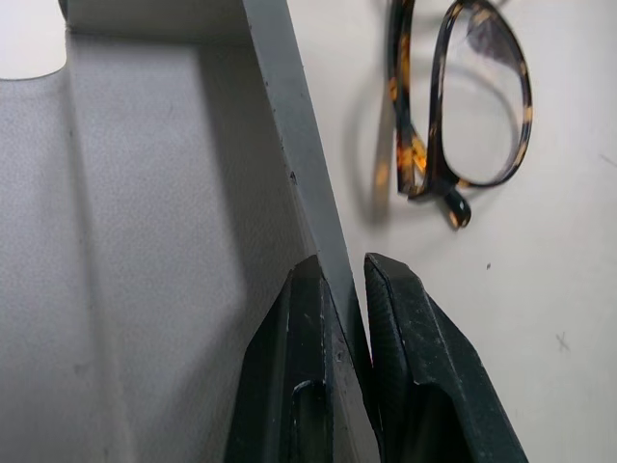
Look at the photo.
What distance separates the spot at pixel (127, 414) from the camera?

Roughly 8.7 cm from the viewpoint.

What distance separates the spot at pixel (91, 48) from the camera?

Roughly 11.2 cm from the viewpoint.

What distance separates the spot at pixel (376, 18) from the camera?

Roughly 13.1 cm from the viewpoint.

What distance separates the spot at pixel (486, 69) from the camera?

Roughly 13.2 cm from the viewpoint.

